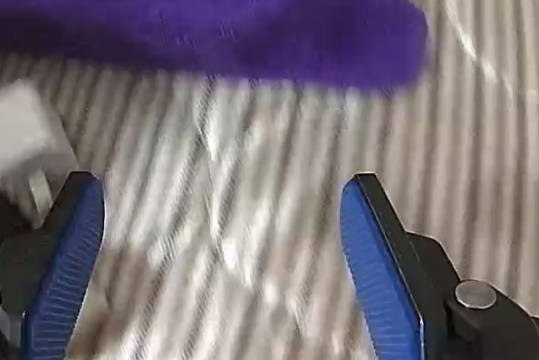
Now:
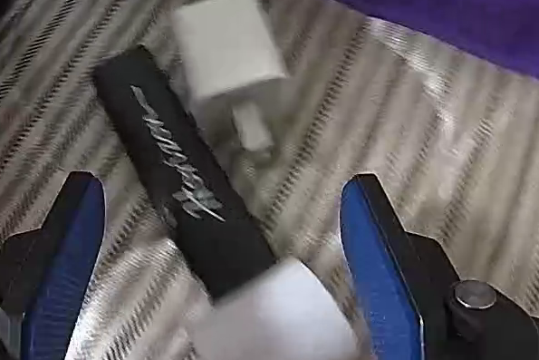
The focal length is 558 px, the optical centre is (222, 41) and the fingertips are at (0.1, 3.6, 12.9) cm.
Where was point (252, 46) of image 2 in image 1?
[30, 124]
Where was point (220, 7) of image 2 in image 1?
[5, 99]
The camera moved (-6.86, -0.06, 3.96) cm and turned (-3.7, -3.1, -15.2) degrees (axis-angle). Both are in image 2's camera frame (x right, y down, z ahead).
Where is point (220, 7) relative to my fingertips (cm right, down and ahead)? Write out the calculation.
In image 1: (5, 99)
Lens distortion: too large to triangulate
Depth ≈ 15.2 cm
Right of the camera = (x - centre x) * depth / focal length = (220 - 222) * 15.2 / 558 = -0.1 cm
Down from the camera = (y - centre y) * depth / focal length = (7 - 41) * 15.2 / 558 = -0.9 cm
Offset = (right, down, depth) - fingertips = (-0.1, -0.9, 15.2) - (0.1, 3.6, 12.9) = (-0.2, -4.5, 2.3) cm
Would the fingertips close on that exact spot? no
